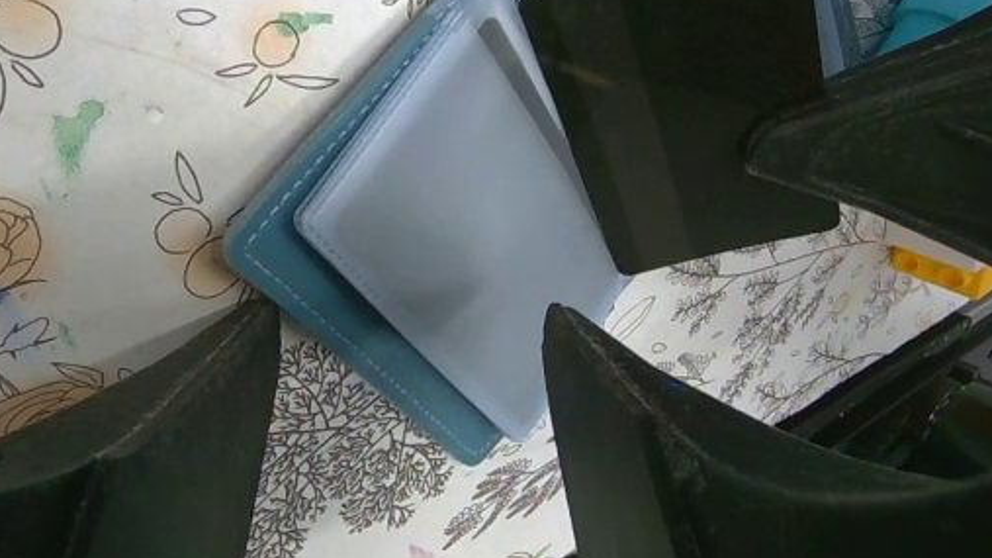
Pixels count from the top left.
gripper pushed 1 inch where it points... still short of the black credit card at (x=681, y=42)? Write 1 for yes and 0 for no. 1
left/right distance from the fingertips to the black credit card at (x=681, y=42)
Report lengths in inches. right 2.2 inches
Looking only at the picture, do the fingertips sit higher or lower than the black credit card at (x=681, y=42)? lower
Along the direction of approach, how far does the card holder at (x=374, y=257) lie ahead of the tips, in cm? 0.8 centimeters
